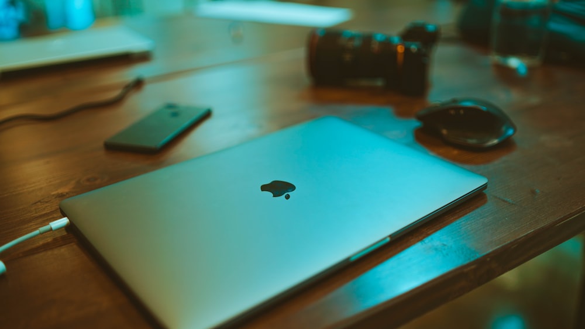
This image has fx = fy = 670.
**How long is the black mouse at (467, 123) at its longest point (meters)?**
0.111

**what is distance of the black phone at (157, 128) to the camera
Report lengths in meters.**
0.782

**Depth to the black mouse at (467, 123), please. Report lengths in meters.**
0.740

